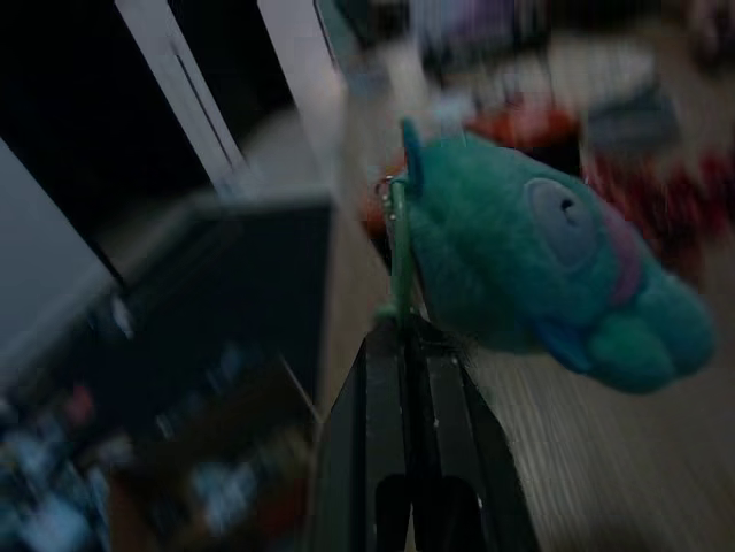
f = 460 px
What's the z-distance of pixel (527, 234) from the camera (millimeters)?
108mm.
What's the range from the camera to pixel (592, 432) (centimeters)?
23.0cm.
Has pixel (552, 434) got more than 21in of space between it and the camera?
No.
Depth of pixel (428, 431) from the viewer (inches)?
2.9in.
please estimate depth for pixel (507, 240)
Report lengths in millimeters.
108mm.
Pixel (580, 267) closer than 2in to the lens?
No.
